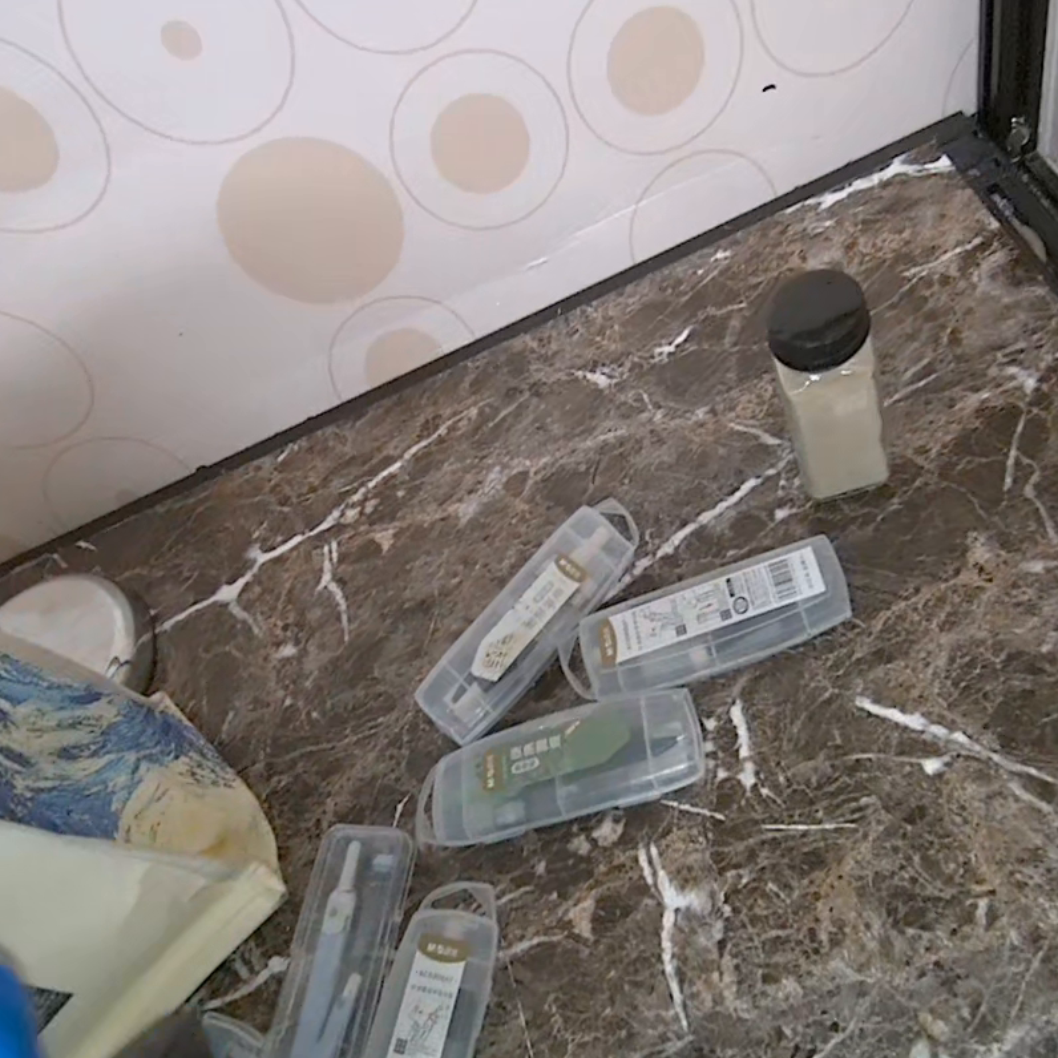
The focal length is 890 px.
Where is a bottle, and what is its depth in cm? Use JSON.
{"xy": [818, 303], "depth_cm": 37.1}
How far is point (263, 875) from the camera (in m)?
0.429
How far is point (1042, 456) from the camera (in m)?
0.426
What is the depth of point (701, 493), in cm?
47.5
